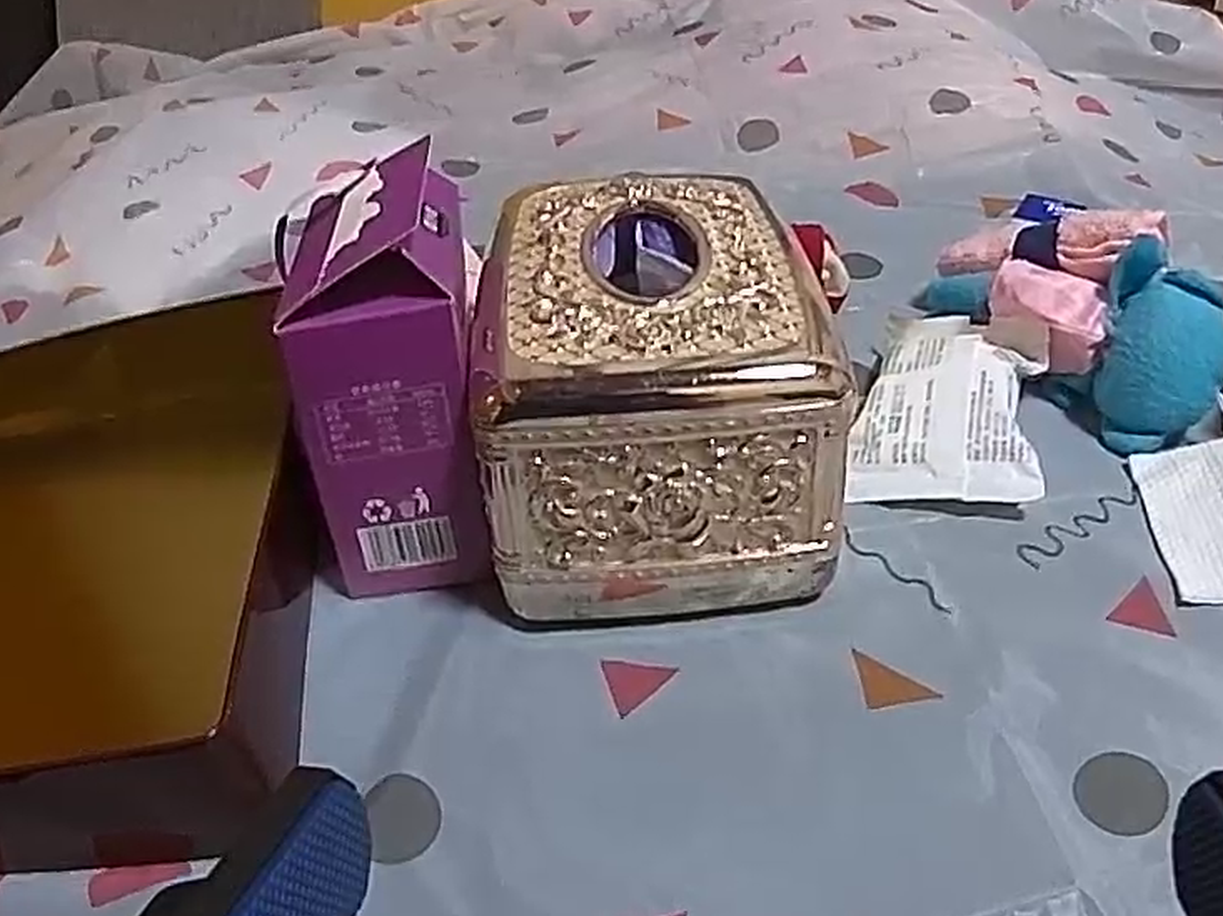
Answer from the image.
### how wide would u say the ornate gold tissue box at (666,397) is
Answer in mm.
about 119 millimeters

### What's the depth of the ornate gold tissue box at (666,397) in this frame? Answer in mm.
about 309 millimeters

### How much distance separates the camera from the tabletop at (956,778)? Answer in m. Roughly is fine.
about 0.31 meters

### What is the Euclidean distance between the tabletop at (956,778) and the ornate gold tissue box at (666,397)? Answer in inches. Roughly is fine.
about 6 inches

